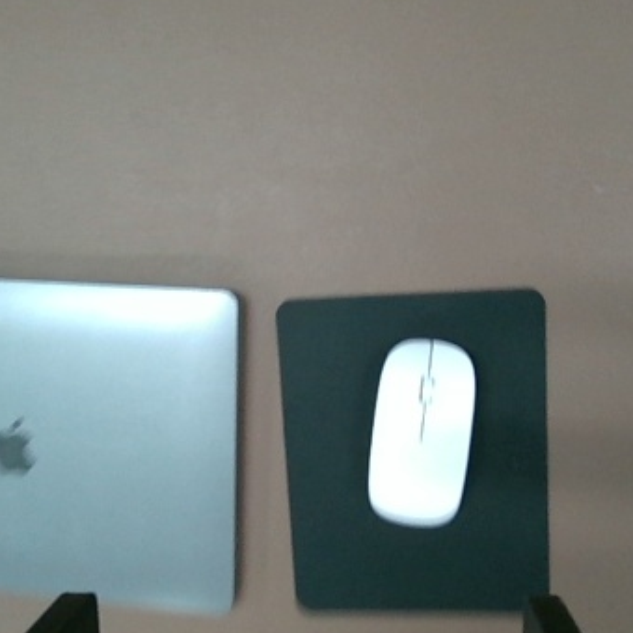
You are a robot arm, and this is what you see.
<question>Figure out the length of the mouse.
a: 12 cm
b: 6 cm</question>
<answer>a</answer>
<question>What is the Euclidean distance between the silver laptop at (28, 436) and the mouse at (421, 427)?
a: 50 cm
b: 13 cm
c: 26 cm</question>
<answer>c</answer>
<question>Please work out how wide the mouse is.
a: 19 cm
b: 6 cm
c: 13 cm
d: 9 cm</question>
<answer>b</answer>
